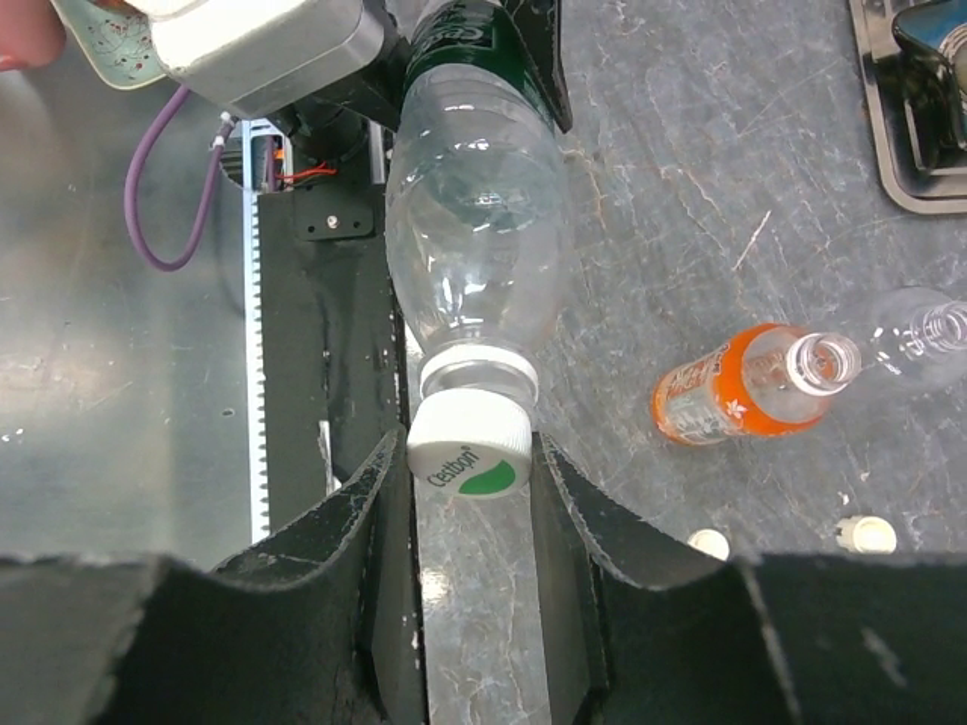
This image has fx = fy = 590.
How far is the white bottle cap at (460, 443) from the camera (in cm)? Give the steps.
True span ~ 2.8 cm
Opposite edges: (408, 443), (531, 443)
Span in pixels = 531 - 408 = 123 px
Distance from the camera = focal length * true span / span in pixels = 590 * 2.8 / 123 = 13.4 cm
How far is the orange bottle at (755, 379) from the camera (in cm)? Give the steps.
True span ~ 5.9 cm
Opposite edges: (749, 330), (762, 435)
Span in pixels = sqrt((762 - 749)**2 + (435 - 330)**2) = 106 px
Distance from the camera = focal length * true span / span in pixels = 590 * 5.9 / 106 = 32.8 cm
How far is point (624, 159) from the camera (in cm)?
53.3
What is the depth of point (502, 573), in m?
0.471
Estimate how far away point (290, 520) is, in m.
0.478
